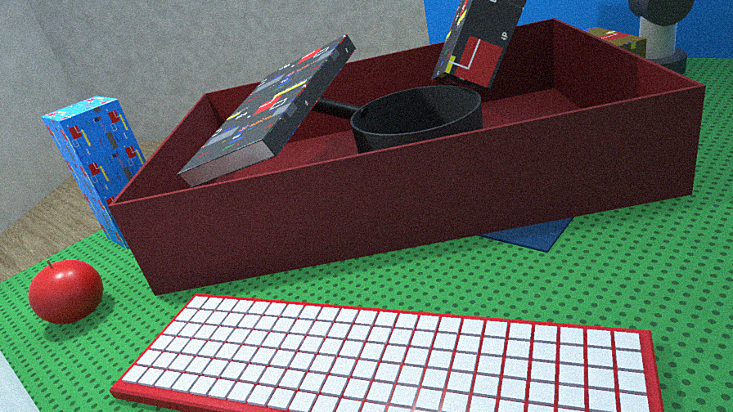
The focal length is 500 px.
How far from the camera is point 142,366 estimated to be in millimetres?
461

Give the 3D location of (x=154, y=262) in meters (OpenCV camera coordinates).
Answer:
(-0.233, 0.063, 0.555)

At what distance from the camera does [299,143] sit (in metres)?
0.900

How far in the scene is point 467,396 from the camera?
1.178 ft

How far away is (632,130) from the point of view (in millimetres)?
497

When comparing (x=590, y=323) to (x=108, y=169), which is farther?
(x=108, y=169)

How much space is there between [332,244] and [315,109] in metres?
0.262

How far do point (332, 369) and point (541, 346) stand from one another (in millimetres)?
165

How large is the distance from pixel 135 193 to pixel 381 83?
456 mm

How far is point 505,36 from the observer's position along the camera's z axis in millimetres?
553

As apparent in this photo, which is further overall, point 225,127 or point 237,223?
point 225,127

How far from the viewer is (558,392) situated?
350 millimetres

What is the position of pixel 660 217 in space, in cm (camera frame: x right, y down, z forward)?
(30.2, 1.1, 51.8)

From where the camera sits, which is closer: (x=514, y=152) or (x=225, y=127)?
(x=514, y=152)

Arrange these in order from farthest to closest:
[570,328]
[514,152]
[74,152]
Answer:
[74,152]
[514,152]
[570,328]

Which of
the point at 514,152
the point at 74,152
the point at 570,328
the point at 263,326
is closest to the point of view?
the point at 570,328

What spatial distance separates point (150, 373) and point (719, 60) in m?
0.965

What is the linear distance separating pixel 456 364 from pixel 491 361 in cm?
2.6

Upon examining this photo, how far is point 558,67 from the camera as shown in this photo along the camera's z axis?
2.760ft

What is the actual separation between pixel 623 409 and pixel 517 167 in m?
0.253

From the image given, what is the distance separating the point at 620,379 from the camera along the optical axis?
0.346 m

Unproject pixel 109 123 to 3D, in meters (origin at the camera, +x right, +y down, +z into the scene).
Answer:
(-0.329, -0.106, 0.645)

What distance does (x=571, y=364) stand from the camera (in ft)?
1.205
